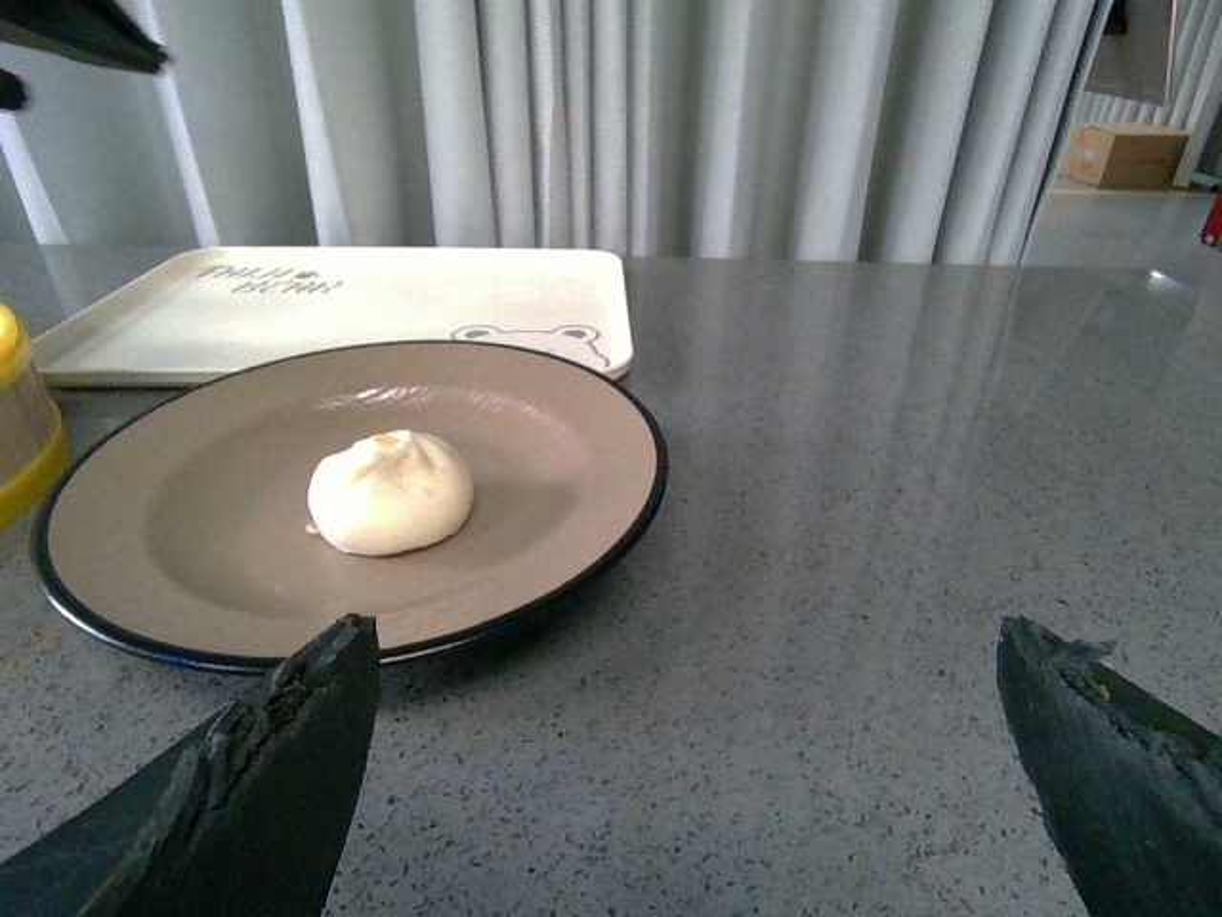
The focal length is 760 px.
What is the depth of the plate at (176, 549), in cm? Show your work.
Real size ≈ 21.2 cm
Edge pixels: (35, 526), (664, 483)
Size in the image = √((664 - 35)² + (526 - 483)²) = 630 px
Depth = focal length · real size / size in the image = 760 · 21.2 / 630 = 25.6 cm
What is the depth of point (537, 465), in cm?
32.7
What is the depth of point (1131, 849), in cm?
7.7
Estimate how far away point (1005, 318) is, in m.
0.59
